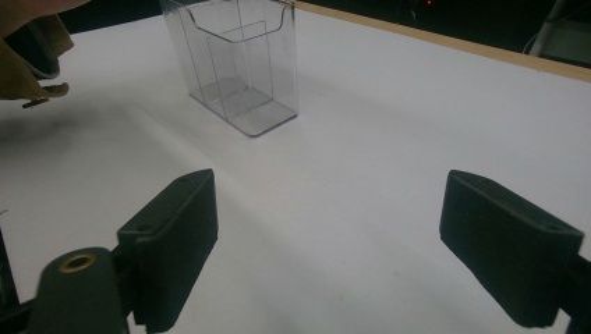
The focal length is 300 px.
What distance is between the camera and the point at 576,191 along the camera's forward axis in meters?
0.215

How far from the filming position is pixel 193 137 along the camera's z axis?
10.96 inches

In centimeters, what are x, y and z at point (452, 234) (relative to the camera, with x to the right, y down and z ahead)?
(4.5, 2.0, 8.7)

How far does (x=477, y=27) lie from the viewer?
5.144ft

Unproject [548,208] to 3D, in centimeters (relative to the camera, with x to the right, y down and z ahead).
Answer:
(17.2, 2.8, 20.4)

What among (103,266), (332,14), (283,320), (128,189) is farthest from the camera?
(332,14)

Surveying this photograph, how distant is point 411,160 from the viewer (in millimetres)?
246

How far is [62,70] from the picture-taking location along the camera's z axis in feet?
1.307

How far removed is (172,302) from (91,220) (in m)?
0.179

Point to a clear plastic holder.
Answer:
(237, 63)

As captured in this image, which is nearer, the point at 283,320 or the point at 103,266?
the point at 103,266

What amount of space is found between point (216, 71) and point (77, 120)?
0.544 ft

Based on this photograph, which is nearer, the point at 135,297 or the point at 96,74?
the point at 135,297

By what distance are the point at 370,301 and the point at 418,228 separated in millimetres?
62

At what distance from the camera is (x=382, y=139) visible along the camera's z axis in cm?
26.8

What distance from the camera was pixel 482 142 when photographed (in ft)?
0.857

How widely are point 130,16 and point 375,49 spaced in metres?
0.504

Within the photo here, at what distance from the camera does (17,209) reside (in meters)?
0.217
